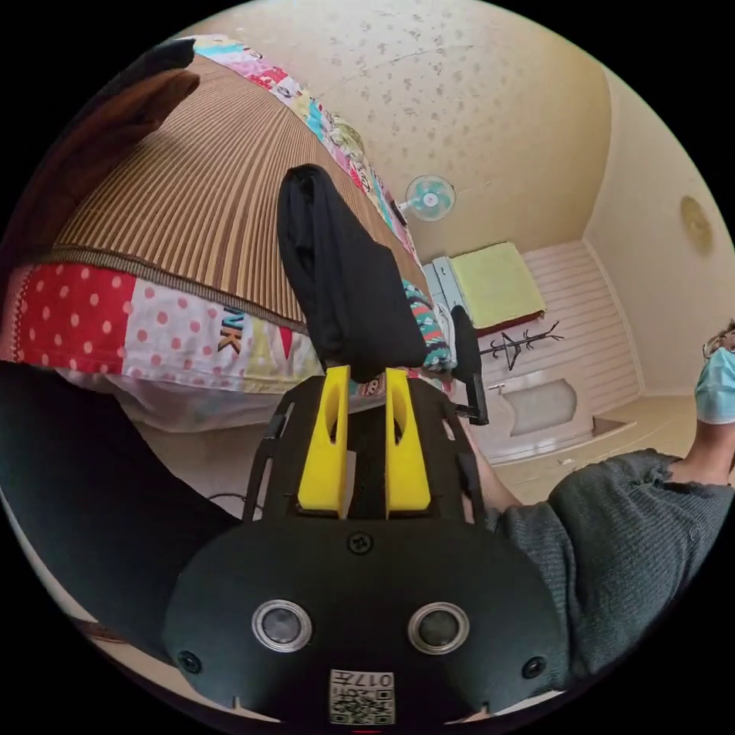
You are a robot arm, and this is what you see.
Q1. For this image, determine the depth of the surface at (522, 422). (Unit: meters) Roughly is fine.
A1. Roughly 2.38 m.

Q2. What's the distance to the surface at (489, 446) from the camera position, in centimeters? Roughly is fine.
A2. 255 cm, roughly.

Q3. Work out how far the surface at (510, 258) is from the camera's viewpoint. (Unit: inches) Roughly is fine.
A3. Roughly 88 in.

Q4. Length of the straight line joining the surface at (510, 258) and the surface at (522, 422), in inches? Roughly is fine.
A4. 84 in or so.

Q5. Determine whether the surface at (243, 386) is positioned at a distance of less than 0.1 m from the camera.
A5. No.

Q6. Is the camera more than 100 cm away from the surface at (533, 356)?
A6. Yes.

